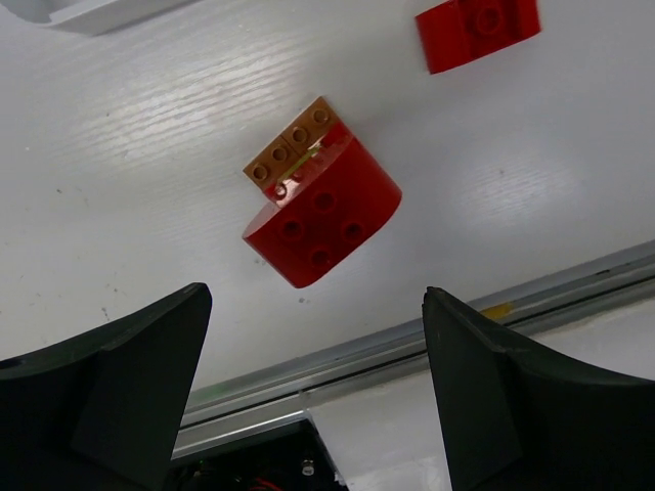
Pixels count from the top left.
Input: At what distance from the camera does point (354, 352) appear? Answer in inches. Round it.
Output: About 12 inches.
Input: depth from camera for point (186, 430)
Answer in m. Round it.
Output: Roughly 0.34 metres.
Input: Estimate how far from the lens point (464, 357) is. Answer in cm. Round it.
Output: 10 centimetres from the camera.
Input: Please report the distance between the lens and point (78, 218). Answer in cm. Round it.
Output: The depth is 25 centimetres.
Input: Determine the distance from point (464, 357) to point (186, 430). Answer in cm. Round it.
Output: Somewhere around 31 centimetres.
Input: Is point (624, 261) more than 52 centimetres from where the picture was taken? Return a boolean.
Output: False
